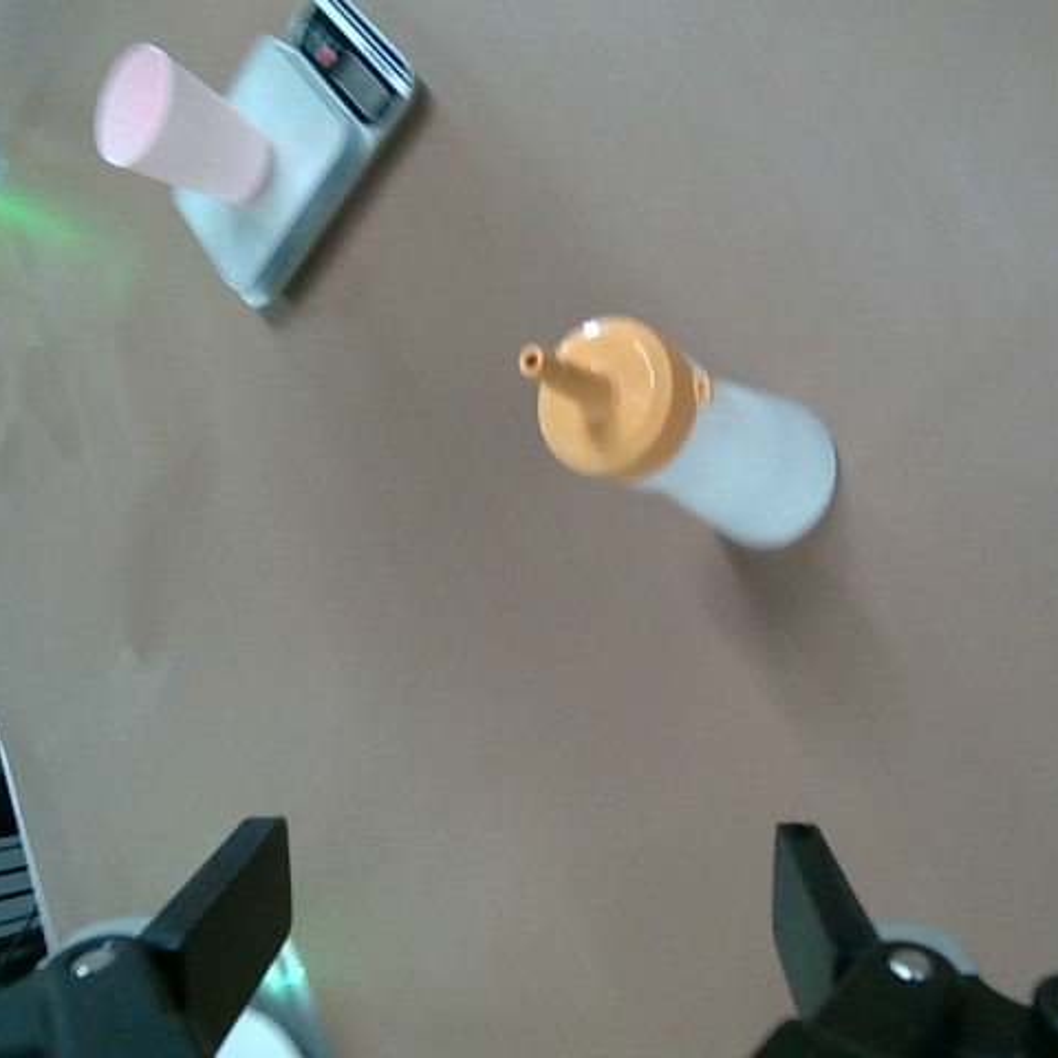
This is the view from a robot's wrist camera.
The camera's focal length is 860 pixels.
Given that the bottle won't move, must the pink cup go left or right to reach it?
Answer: Right
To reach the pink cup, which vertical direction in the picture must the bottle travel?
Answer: Up
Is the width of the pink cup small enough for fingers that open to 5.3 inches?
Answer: Yes
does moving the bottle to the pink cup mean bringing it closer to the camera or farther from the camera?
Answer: Farther
